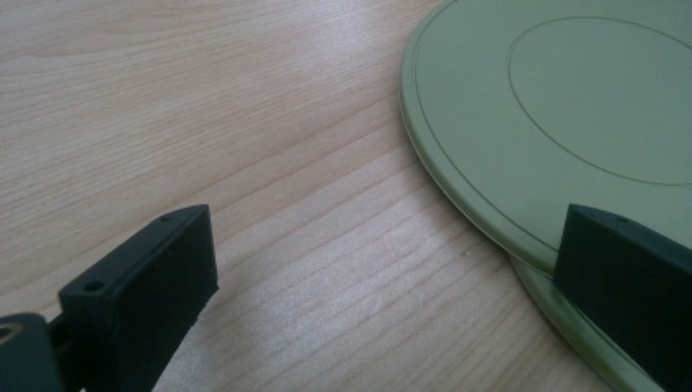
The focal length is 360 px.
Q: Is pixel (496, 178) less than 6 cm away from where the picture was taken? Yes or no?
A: No
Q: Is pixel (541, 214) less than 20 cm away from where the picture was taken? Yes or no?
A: Yes
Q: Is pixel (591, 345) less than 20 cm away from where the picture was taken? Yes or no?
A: Yes
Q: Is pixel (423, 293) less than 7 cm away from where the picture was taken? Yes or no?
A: No
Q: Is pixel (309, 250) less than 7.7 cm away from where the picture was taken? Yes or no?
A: No
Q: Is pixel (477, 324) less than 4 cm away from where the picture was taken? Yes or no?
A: No
